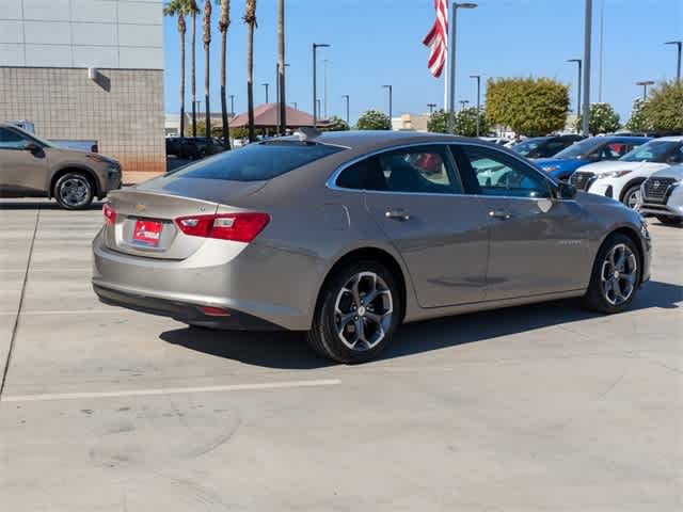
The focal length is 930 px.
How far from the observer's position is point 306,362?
6293 millimetres

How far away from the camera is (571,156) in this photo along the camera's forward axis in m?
20.4

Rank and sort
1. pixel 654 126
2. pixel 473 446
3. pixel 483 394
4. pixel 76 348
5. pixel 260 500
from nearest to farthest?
pixel 260 500 → pixel 473 446 → pixel 483 394 → pixel 76 348 → pixel 654 126

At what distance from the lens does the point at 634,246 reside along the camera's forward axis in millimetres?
8164

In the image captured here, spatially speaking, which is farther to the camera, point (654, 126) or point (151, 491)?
point (654, 126)

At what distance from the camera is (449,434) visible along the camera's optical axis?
485 cm

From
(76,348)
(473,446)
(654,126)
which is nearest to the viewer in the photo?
(473,446)

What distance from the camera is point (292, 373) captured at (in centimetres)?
600

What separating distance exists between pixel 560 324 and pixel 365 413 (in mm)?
2962

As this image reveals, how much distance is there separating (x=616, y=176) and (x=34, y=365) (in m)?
13.5

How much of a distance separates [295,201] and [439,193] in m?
1.28

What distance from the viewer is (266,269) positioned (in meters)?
5.70

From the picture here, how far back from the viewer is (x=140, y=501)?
155 inches

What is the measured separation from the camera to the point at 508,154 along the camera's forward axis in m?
7.32

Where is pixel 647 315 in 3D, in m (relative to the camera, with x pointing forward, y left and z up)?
(8.12, -2.67, -0.52)

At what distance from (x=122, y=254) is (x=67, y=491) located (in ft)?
7.90

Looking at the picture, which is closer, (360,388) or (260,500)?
(260,500)

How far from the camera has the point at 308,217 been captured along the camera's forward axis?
5898mm

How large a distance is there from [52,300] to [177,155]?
45535mm

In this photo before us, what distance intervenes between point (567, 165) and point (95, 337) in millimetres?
14858

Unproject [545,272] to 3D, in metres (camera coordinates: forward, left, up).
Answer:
(7.36, -1.62, -0.13)

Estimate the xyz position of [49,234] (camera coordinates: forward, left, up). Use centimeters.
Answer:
(1349, 424, 32)

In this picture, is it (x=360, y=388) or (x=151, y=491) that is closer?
(x=151, y=491)
